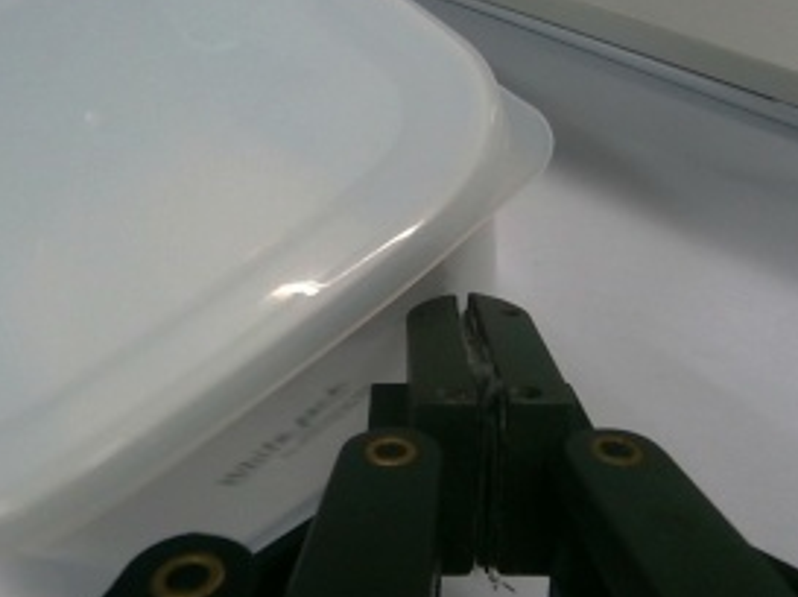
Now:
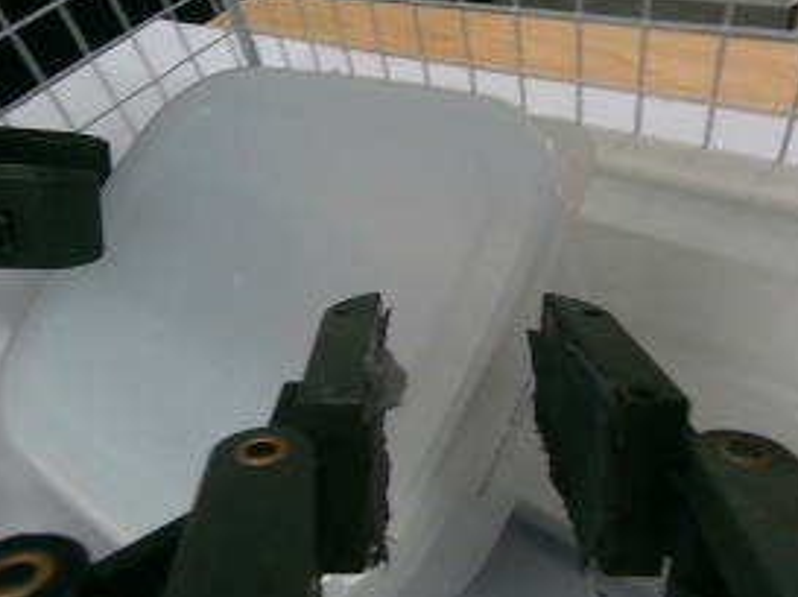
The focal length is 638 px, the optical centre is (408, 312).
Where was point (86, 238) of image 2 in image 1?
moved
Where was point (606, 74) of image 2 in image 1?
out of view
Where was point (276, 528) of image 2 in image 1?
on the gripper
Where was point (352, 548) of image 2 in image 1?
on the gripper
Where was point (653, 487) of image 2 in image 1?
on the gripper
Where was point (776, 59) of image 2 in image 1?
out of view
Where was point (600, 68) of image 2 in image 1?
out of view
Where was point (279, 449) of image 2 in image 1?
on the gripper
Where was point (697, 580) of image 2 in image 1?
on the gripper
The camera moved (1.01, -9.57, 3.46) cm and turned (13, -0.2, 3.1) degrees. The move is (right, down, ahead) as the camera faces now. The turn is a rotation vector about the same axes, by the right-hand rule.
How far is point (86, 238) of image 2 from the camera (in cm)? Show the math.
Same point in image 1: it moved, so can't triangulate
Depth ≈ 15.2 cm
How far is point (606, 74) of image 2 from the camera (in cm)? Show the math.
Same point in image 1: out of view, so can't triangulate
Depth ≈ 34.4 cm
